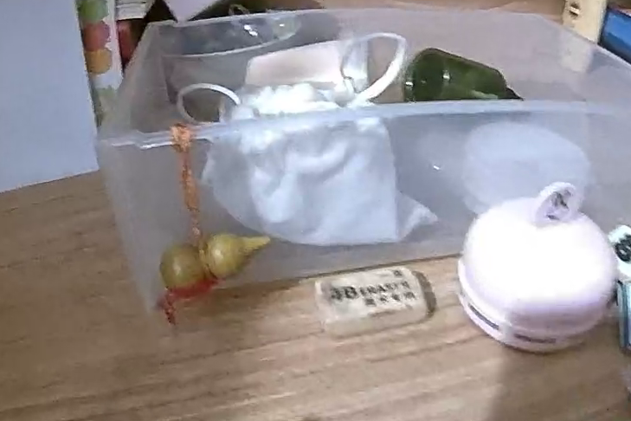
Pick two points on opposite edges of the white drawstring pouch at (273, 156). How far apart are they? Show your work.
Actual span ≈ 6.6 cm
Edges: (201, 169), (389, 137)
Span in the image = √((389 − 201)² + (169 − 137)²) = 191 px
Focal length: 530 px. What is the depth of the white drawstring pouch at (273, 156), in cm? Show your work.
Distance = focal length × actual span ÷ span in the image = 530 × 6.6 ÷ 191 = 18.3 cm
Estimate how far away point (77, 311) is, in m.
0.197
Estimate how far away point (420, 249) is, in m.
0.229
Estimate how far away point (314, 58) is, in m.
0.254
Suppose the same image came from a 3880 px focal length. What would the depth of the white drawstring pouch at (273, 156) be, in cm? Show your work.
Distance = focal length × actual span ÷ span in the image = 3880 × 6.6 ÷ 191 = 134.1 cm
